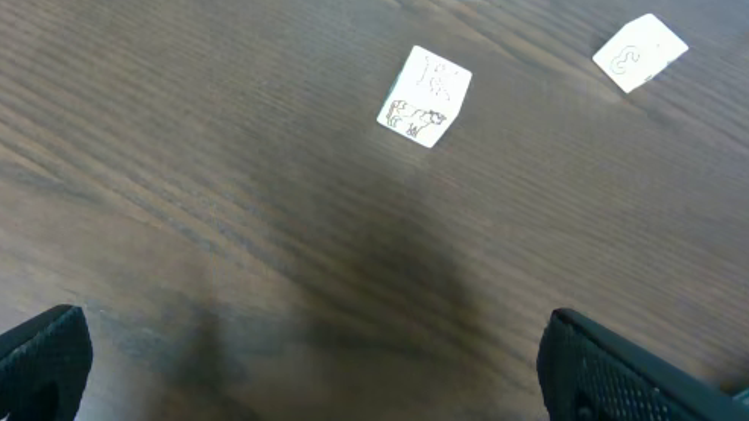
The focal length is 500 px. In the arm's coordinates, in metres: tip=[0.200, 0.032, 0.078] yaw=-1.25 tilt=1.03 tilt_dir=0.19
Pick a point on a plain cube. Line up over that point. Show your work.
Plain cube: pixel (424, 98)
Going straight down, the gripper lands at: (248, 392)
Offset right in the picture ≈ 0.065 m
Offset up in the picture ≈ 0.117 m
Picture right, in the arm's axes = (cos(yaw), sin(yaw)) = (cos(-1.25), sin(-1.25)) = (0.315, -0.949)
Picture up, in the arm's axes = (-sin(yaw), cos(yaw)) = (0.949, 0.315)
Move = offset right · picture right + offset up · picture up = 0.065 · (0.315, -0.949) + 0.117 · (0.949, 0.315) = (0.132, -0.025) m
Target = tip + move = (0.200, 0.032) + (0.132, -0.025) = (0.332, 0.007) m
Length of the move = √(0.132² + (-0.025)²) = 0.134 m
Lined up before the move (within 0.02 m)? 0.134 ≥ 0.02, so no
